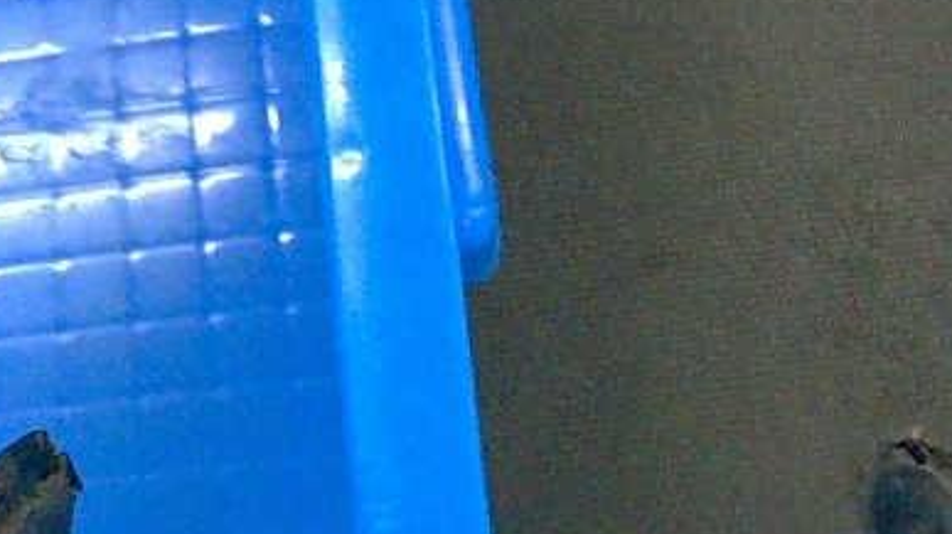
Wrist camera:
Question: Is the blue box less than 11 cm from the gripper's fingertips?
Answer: no

